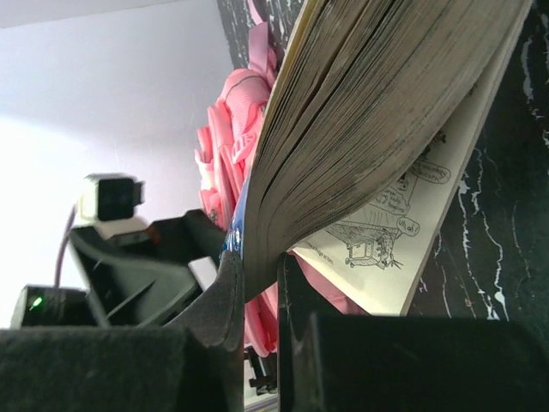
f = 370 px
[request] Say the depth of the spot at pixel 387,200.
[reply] approx. 17.3 cm
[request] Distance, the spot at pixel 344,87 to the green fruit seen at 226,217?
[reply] no green fruit visible
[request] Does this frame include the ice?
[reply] no
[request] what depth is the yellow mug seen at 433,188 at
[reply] no yellow mug visible
